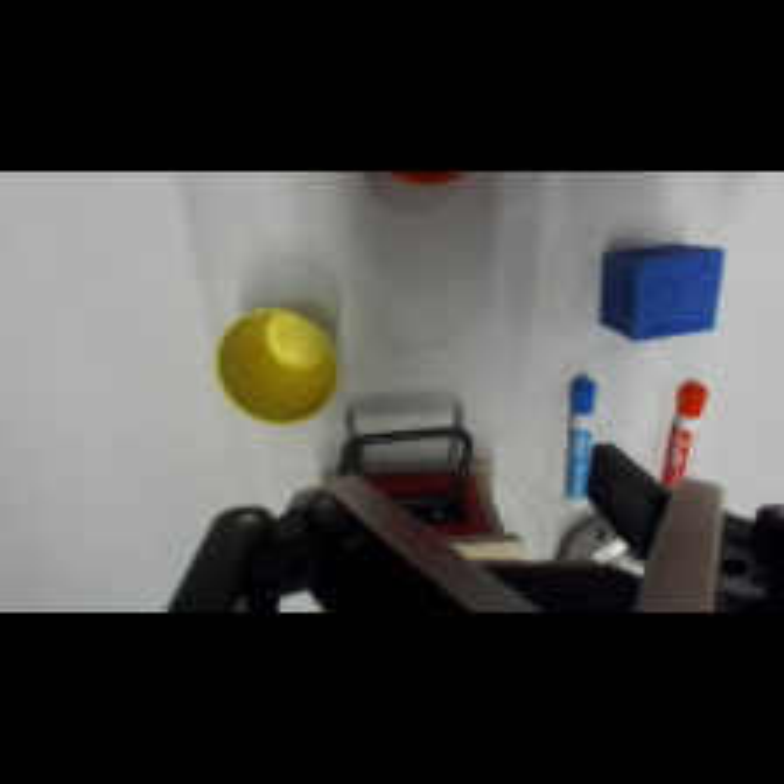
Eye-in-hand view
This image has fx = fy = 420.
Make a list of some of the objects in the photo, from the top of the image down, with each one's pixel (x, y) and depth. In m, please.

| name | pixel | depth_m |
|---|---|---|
| blue cube | [645, 292] | 0.279 |
| yellow cup | [274, 365] | 0.335 |
| red marker | [691, 397] | 0.347 |
| blue marker | [582, 397] | 0.344 |

